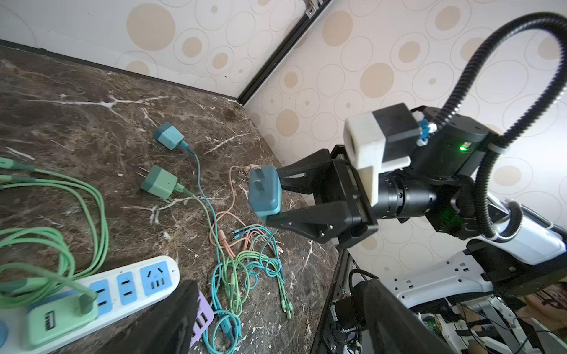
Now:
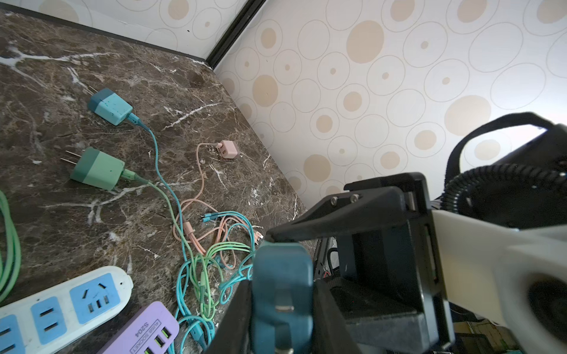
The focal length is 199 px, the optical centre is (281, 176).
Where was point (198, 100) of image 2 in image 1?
[231, 131]
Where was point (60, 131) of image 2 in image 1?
[135, 153]
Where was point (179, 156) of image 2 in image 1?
[215, 176]
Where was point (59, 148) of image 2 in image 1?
[134, 165]
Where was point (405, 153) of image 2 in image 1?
hidden
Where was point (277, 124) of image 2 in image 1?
[298, 152]
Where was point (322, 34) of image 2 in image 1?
[338, 75]
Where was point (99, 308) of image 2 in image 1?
[158, 287]
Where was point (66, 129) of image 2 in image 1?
[139, 152]
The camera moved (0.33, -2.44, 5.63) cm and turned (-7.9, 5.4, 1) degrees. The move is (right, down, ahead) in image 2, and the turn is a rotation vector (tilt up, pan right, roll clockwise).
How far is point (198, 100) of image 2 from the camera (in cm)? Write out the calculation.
Same point in image 1: (231, 131)
Lens distortion: small
Without the rotation = (231, 131) rotated by (7.9, -5.4, -1) degrees = (207, 100)
Parallax in x = 207 − 198 = 9 px, too small to triangulate
Estimated depth ≈ 55.5 cm
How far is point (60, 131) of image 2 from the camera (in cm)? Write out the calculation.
Same point in image 1: (135, 153)
Lens distortion: small
Without the rotation = (135, 153) rotated by (7.9, -5.4, -1) degrees = (99, 125)
Parallax in x = 99 − 60 = 39 px
Pixels from centre = 99 − 281 = -182 px
Depth = (focal length × move right − pixels from centre × move ahead) ÷ parallax = (199 × 0.33 − (-182) × 5.63) ÷ 39 = (65.67 − (-1024.66)) ÷ 39 = 1090.33 ÷ 39 = 28.0 cm
